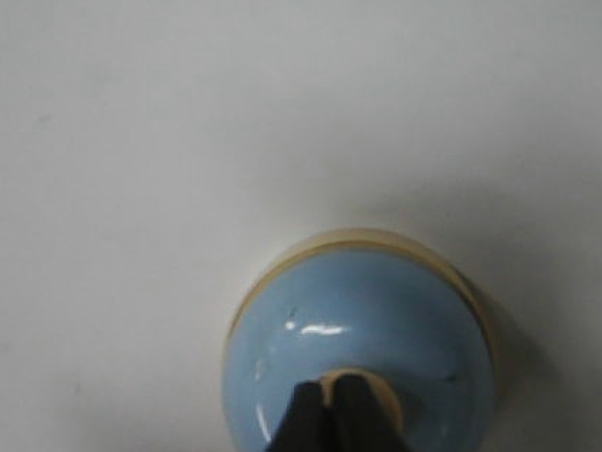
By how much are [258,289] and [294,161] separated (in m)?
0.034

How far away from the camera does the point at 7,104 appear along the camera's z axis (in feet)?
0.584

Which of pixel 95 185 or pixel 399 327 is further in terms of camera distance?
pixel 95 185

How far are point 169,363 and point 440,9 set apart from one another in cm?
10.8

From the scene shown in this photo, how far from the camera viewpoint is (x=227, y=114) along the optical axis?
0.562 feet

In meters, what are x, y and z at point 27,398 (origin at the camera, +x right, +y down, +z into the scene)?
(-0.069, 0.044, 0.182)

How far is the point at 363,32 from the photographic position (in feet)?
0.546

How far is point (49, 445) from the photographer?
0.599 ft

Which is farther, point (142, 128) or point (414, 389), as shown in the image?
point (142, 128)

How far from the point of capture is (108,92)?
0.174 meters

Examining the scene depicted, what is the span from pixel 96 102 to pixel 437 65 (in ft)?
0.271

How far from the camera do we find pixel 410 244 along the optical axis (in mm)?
164

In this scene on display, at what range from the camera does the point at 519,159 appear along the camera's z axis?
0.539 feet

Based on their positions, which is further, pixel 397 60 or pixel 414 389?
pixel 397 60

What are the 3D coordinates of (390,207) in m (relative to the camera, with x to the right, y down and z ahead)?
(0.021, -0.004, 0.168)

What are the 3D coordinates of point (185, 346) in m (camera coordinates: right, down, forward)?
(-0.029, 0.030, 0.177)

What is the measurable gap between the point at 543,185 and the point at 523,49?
1.25 inches

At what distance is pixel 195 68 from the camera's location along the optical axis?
0.563 feet

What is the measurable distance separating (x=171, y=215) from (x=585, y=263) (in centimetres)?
10.0

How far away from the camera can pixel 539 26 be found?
16.1 centimetres

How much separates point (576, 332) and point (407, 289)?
5.3 centimetres
